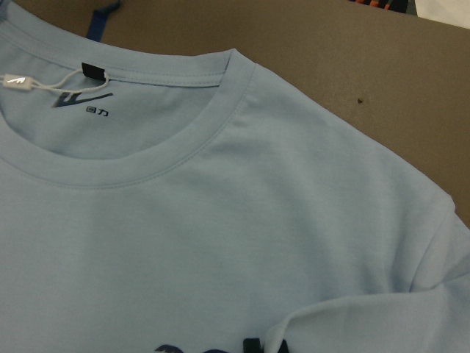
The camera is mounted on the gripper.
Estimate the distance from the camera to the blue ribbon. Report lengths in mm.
231
